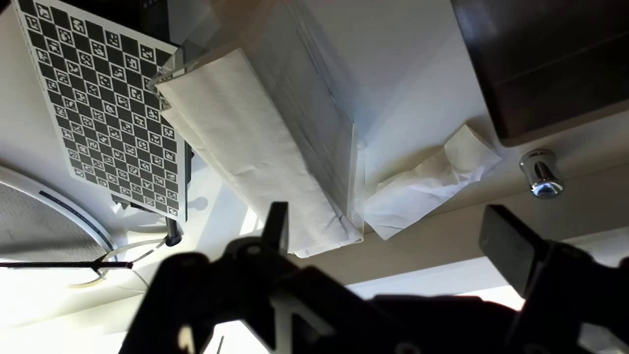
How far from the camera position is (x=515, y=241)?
0.134 metres

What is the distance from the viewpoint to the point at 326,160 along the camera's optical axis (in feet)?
1.295

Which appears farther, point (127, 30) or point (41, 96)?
point (41, 96)

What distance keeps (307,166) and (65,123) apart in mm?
367

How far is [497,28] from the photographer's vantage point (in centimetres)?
41.6

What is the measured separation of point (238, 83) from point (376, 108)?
0.258 metres

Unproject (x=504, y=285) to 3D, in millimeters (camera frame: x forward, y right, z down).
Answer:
(595, 309, 176)

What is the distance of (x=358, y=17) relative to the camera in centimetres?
41.7

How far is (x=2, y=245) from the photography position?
31.83 inches

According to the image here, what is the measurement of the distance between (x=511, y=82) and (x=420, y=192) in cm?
19.3

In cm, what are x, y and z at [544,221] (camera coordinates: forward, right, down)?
(52.7, 33.2, 6.2)

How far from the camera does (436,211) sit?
630mm

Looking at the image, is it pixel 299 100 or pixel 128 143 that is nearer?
pixel 299 100

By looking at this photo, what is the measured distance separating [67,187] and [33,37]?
384 mm

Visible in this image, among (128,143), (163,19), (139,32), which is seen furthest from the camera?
(128,143)

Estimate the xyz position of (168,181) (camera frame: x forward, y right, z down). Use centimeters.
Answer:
(51.0, -21.1, 0.4)

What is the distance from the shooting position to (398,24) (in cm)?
41.8

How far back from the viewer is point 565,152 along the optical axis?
519 millimetres

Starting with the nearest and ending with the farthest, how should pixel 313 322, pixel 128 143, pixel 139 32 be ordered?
pixel 313 322 → pixel 139 32 → pixel 128 143

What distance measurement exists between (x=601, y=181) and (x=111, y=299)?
45.82 inches

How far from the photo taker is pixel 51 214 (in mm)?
712

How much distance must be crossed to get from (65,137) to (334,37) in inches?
15.67

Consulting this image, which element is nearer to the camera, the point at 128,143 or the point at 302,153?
the point at 302,153
